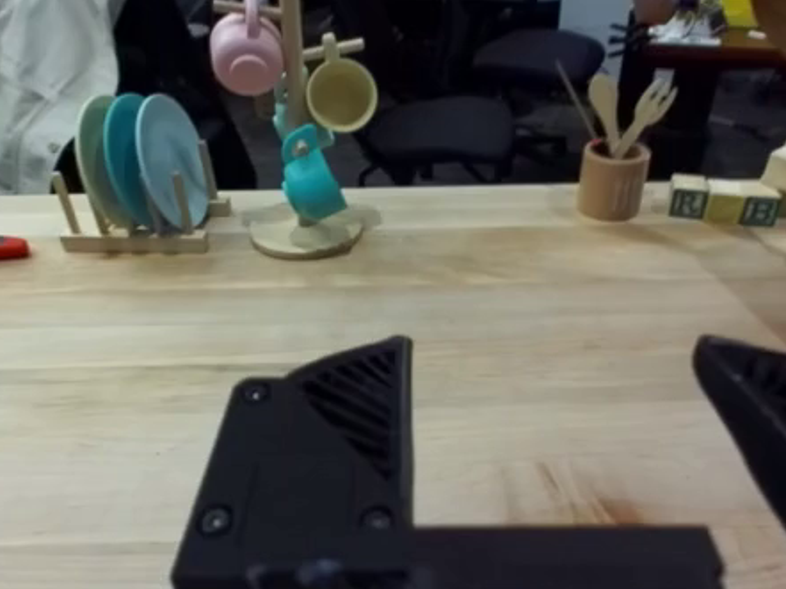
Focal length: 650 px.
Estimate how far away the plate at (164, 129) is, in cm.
54.7
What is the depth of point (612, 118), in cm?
60.2
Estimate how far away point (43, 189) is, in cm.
118.8
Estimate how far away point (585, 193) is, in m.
0.608
